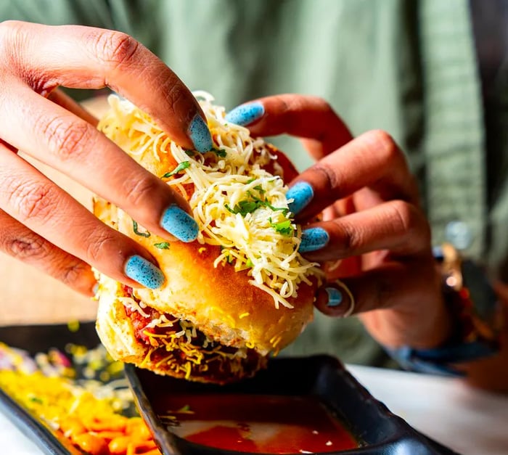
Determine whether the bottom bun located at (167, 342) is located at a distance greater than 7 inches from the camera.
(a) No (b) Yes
b
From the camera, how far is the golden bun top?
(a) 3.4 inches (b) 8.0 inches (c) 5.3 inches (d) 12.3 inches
d
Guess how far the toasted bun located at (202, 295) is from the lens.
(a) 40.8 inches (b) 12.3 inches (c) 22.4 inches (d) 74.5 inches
b
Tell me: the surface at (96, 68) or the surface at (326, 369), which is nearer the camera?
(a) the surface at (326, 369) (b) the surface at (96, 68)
b
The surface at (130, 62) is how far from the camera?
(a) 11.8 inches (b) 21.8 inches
a
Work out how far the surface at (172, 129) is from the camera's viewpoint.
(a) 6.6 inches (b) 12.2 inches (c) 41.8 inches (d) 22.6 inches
b
